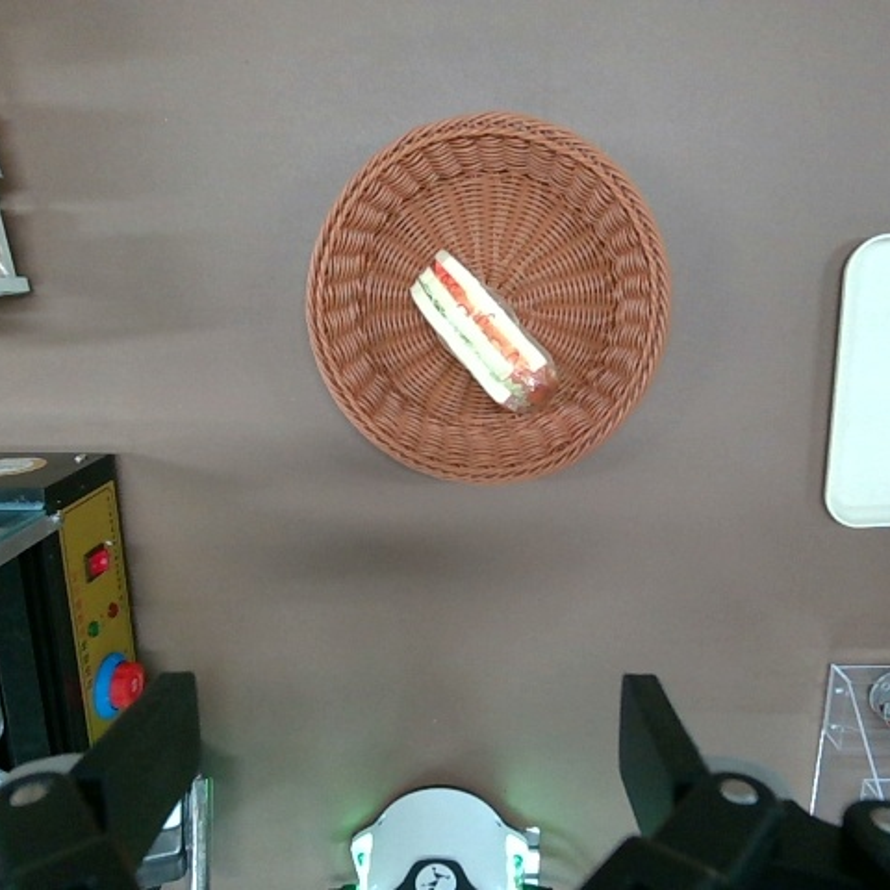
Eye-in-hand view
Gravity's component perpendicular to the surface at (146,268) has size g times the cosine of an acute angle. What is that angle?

0°

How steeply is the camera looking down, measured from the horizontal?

76°

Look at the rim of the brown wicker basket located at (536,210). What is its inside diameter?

276 millimetres

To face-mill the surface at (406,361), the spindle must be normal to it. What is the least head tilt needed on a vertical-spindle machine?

1°

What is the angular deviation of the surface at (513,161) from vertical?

31°

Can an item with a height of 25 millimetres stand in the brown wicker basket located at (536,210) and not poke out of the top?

Yes

